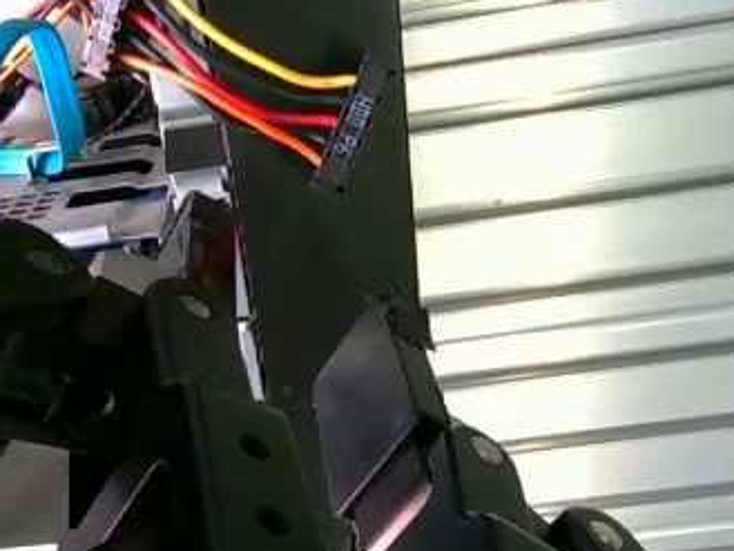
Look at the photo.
1. what depth is the spot at pixel (505, 480) at
Answer in inches.
4.7
2. Distance of the spot at pixel (485, 275) from the lens? Answer in inches.
15.4
3. As seen in the photo, which lies farther from the camera: the spot at pixel (155, 1) or the spot at pixel (496, 255)?
spot at pixel (496, 255)
4. Is the spot at pixel (438, 139) in front of the spot at pixel (396, 119), as seen from the camera? Yes or no?
No
5. Estimate the true distance between the spot at pixel (485, 275) and the spot at pixel (396, 119). Answer in inches.
8.6
6. Tell me the distance between the camera and the spot at pixel (659, 143). Answer in inches.
14.8
7. If you measured straight from the spot at pixel (659, 143) to the spot at pixel (496, 255) with a ruler, what would you get? Answer in inches.
2.9
